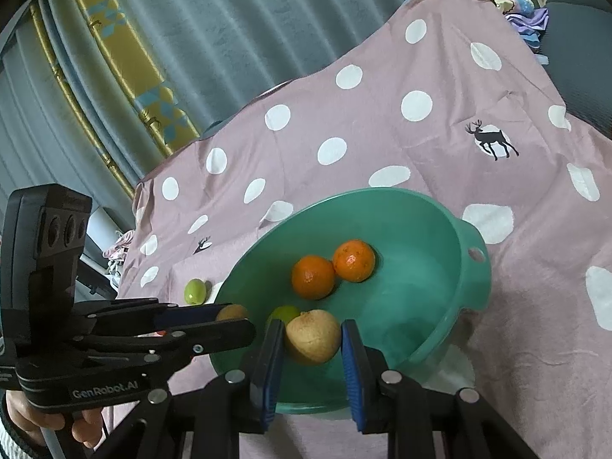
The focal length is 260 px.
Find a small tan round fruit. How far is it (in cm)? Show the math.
Pixel: (314, 334)
Edges: (312, 310), (314, 364)
Apparent size = sqrt((314 - 312)**2 + (364 - 310)**2) = 54 px
True size ~ 2.4 cm
Distance = focal length * true size / apparent size = 260 * 2.4 / 54 = 11.6 cm
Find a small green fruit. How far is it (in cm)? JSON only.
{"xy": [194, 290], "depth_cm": 37.0}
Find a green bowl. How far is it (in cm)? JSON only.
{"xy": [432, 271], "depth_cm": 21.1}
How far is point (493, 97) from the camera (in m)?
0.307
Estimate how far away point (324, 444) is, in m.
0.159
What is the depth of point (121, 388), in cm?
7.4
